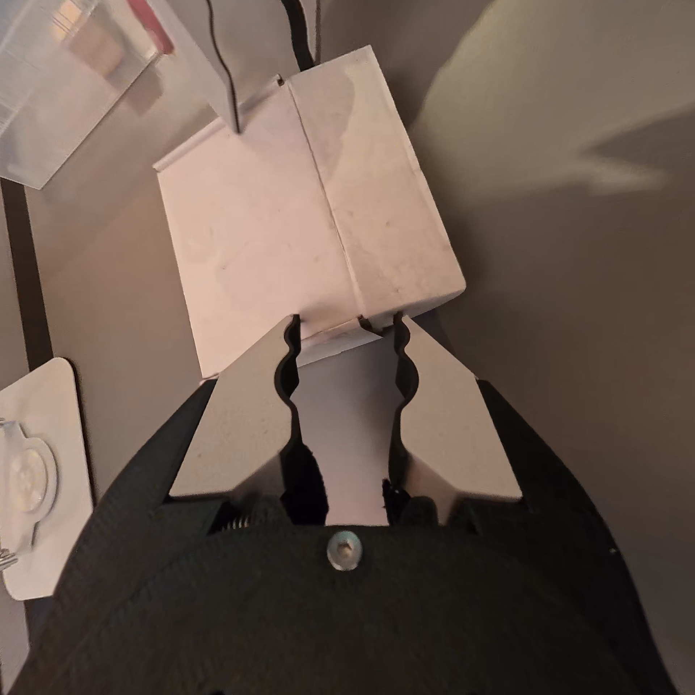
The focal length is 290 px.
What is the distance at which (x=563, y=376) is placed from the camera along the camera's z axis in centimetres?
15.4

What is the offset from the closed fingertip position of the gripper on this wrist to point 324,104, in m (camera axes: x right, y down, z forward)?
(-0.013, -0.115, 0.005)

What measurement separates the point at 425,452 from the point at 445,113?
214 mm

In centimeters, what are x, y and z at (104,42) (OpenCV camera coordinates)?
(-22.1, -27.7, 26.5)

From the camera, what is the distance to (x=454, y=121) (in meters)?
0.183

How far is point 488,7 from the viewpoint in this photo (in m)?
0.180

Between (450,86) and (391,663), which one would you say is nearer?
(391,663)

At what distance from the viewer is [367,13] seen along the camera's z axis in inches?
8.22

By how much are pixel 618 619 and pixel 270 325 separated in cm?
14.8

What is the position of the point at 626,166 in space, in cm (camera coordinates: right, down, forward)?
(14.4, -9.3, 15.0)

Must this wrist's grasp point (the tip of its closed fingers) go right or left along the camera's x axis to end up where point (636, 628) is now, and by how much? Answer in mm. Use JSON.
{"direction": "right", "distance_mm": 43}

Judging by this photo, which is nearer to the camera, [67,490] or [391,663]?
[391,663]

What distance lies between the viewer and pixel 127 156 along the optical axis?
296 millimetres

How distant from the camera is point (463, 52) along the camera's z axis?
0.602 ft

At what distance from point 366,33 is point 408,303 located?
216 mm

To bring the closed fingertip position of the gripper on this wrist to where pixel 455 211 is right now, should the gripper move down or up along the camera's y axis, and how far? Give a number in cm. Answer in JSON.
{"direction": "up", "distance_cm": 6.8}

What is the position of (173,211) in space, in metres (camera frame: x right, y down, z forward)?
(-0.112, -0.087, 0.187)

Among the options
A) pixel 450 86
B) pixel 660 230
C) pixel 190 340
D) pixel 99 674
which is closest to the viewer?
pixel 99 674

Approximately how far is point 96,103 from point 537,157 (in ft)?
1.369

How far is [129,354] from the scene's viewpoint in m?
0.275

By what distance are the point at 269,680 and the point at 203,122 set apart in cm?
35.1

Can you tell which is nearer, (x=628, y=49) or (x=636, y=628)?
(x=636, y=628)

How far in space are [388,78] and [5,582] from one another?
599mm

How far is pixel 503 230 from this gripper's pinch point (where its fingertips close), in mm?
106

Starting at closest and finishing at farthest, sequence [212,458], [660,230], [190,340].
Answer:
[212,458]
[660,230]
[190,340]

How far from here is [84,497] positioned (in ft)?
0.914

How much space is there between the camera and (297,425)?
77mm
